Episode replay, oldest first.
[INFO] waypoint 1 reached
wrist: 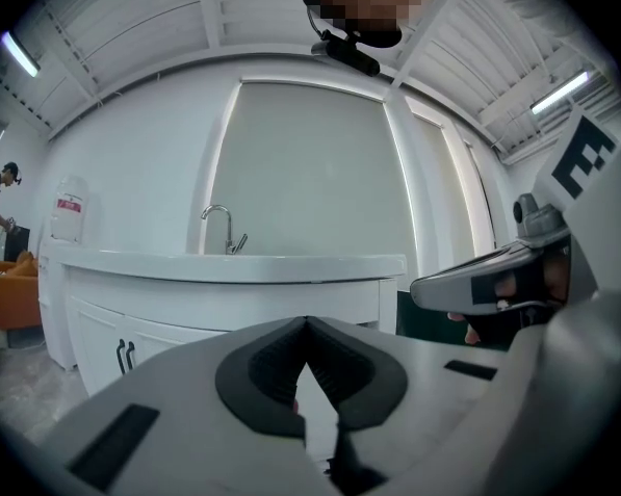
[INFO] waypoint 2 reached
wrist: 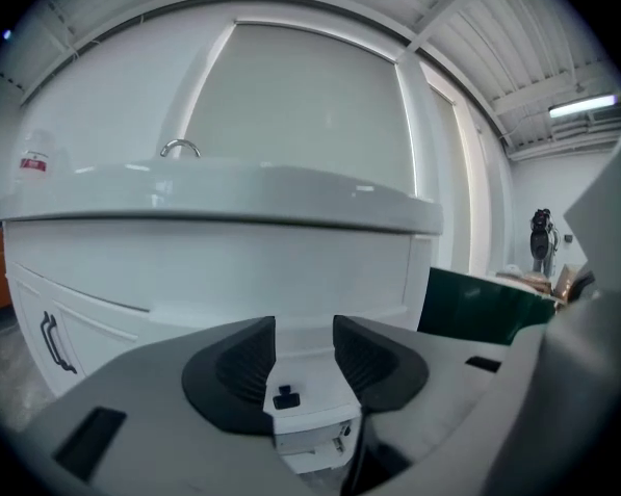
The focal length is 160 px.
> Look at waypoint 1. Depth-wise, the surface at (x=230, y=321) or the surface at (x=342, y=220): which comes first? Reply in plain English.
It's the surface at (x=230, y=321).
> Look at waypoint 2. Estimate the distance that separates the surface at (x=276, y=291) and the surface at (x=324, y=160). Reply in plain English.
~83.9 cm
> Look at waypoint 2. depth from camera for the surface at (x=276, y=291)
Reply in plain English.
I'd estimate 14.3 cm.
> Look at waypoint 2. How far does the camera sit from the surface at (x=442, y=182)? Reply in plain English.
Maybe 86.2 cm.
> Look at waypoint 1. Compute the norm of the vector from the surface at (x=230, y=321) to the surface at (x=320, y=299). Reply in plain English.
roughly 17.8 cm
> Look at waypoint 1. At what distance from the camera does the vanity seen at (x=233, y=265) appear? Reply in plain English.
The camera is 25.7 cm from the vanity seen at (x=233, y=265).
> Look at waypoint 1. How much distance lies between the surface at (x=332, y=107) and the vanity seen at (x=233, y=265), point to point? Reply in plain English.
My estimate is 162.6 cm.
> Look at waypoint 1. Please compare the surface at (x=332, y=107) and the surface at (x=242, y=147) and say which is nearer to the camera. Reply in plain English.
The surface at (x=242, y=147) is closest.
